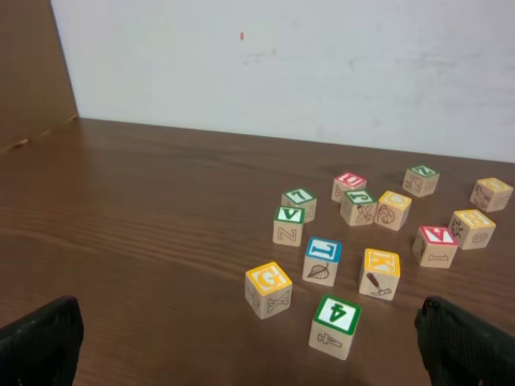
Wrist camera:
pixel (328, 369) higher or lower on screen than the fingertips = lower
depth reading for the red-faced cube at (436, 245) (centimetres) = 33.3
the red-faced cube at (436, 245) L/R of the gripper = right
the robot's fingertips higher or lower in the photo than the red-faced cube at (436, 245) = lower
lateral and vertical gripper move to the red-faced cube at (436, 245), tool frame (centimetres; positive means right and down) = [18.2, 11.9]
